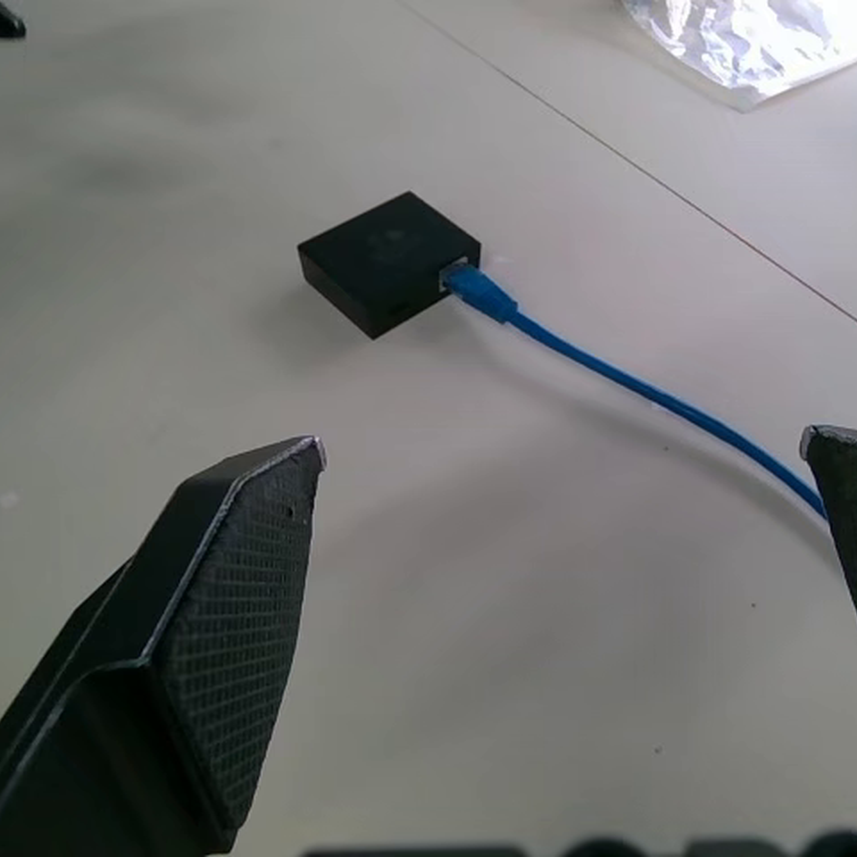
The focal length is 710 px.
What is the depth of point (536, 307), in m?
0.278
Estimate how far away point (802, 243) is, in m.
0.314
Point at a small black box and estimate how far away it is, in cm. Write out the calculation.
Location: (375, 266)
Opposite edges: (327, 297), (452, 224)
Size in the image = √((452 - 327)² + (297 - 224)²) = 145 px
Physical size ≈ 5.8 cm
Distance from the camera = focal length · physical size / size in the image = 710 · 5.8 / 145 = 28.4 cm
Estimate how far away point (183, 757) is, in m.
0.061
